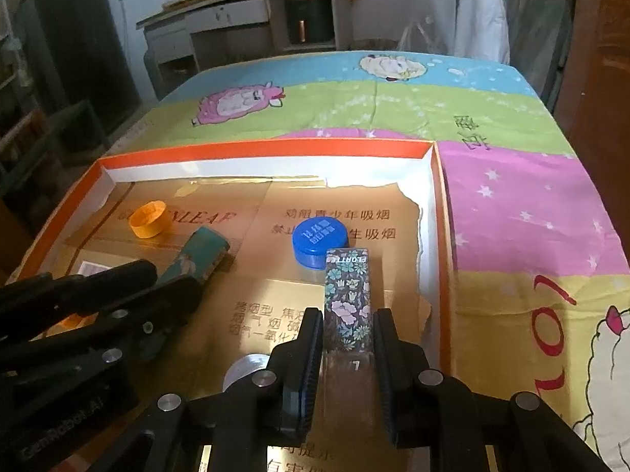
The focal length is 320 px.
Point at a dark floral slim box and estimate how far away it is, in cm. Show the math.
Location: (349, 300)
Endpoints: (324, 300), (370, 300)
Size in the image = 370 - 324 = 46 px
Real size ≈ 1.9 cm
Distance from the camera = focal length · real size / size in the image = 320 · 1.9 / 46 = 13.2 cm
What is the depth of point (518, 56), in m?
1.089
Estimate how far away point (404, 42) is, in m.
0.978
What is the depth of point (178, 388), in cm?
12.2
